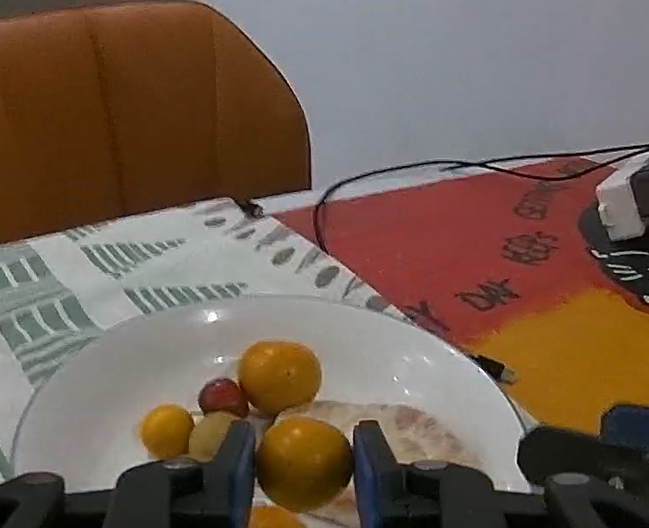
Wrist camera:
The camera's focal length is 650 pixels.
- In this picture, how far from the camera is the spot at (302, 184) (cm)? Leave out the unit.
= 82.4
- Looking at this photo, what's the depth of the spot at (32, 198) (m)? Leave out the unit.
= 0.631
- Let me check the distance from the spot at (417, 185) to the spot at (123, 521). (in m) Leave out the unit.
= 0.574
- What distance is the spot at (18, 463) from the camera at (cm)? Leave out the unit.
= 21.3
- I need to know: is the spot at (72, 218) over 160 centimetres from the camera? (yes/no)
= No.
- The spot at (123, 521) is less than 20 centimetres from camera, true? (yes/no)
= Yes.
